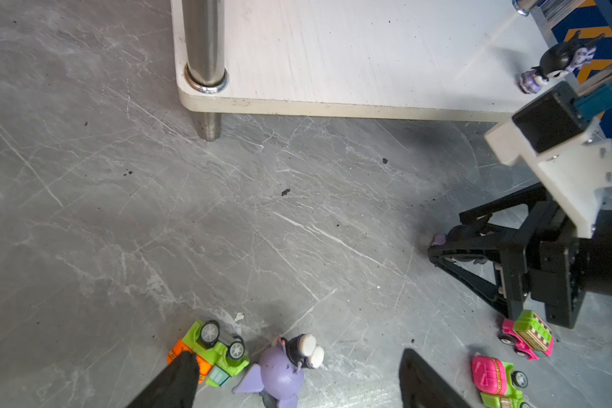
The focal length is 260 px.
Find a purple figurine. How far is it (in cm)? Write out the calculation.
Pixel: (275, 376)
Opposite edges: (265, 406), (314, 336)
Apparent span = sqrt((314 - 265)^2 + (406 - 336)^2) = 85 px
Actual span ≈ 6.2 cm
Depth = focal length * actual span / apparent span = 260 * 6.2 / 85 = 19.0 cm
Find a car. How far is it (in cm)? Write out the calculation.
Pixel: (222, 357)
Opposite edges: (184, 336), (239, 373)
Apparent span = sqrt((239 - 184)^2 + (373 - 336)^2) = 66 px
Actual span ≈ 4.5 cm
Depth = focal length * actual span / apparent span = 260 * 4.5 / 66 = 17.7 cm
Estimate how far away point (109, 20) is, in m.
0.251
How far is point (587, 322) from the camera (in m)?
0.329
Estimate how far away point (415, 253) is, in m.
0.279
